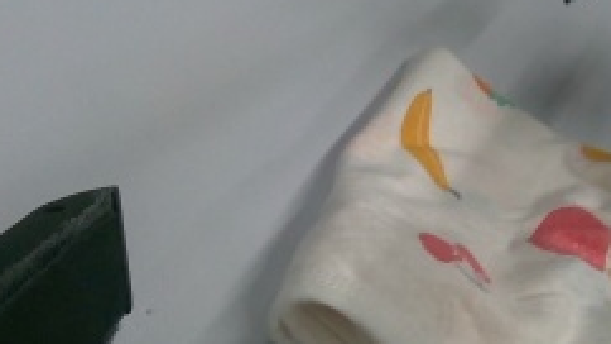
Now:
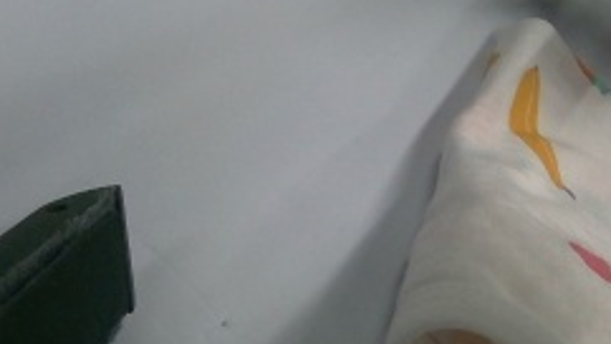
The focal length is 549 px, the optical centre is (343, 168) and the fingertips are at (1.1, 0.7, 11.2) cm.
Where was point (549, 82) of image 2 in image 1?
[442, 101]
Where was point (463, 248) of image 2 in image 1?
[323, 242]
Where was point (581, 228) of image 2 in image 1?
[456, 222]
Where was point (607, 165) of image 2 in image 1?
[498, 167]
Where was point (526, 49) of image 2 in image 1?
[421, 75]
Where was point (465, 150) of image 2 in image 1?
[350, 165]
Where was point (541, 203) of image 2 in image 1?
[413, 204]
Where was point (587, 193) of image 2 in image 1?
[474, 192]
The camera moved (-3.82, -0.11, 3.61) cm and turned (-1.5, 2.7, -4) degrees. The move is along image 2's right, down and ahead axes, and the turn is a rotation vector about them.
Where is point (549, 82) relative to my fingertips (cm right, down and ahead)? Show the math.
Match in image 1: (442, 101)
Lens distortion: small
With the camera's turn undone = (442, 101) rotated by (1.5, -2.7, 4) degrees = (421, 93)
Shift in x = 421 - 549 = -128 px
Pixels from centre = 421 - 343 = 78 px
Depth = (focal length · move right - pixels from centre · move ahead) / shift = (549 · (-3.82) - 78 · 3.61) / (-128) = (-2097.18 - 281.58) / (-128) = -2378.76 / (-128) = 18.6 cm
Right of the camera = (x - centre x) · depth / focal length = (549 - 343) · 18.6 / 549 = 7.0 cm
Down from the camera = (y - centre y) · depth / focal length = (82 - 168) · 18.6 / 549 = -2.9 cm
Offset = (right, down, depth) - fingertips = (7.0, -2.9, 18.6) - (1.1, 0.7, 11.2) = (5.9, -3.6, 7.4) cm
Between the fingers? no
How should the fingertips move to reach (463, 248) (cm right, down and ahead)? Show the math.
Match in image 1: (323, 242)
Lens distortion: small
With the camera's turn undone = (323, 242) rotated by (1.5, -2.7, 4) degrees = (293, 225)
Shift in x = 293 - 463 = -170 px
Pixels from centre = 293 - 343 = -50 px
Depth = (focal length · move right - pixels from centre · move ahead) / shift = (549 · (-3.82) - (-50) · 3.61) / (-170) = (-2097.18 - (-180.5)) / (-170) = -1916.68 / (-170) = 11.3 cm
Right of the camera = (x - centre x) · depth / focal length = (463 - 343) · 11.3 / 549 = 2.5 cm
Down from the camera = (y - centre y) · depth / focal length = (248 - 168) · 11.3 / 549 = 1.6 cm
Offset = (right, down, depth) - fingertips = (2.5, 1.6, 11.3) - (1.1, 0.7, 11.2) = (1.4, 0.9, 0.1) cm
Between the fingers? yes
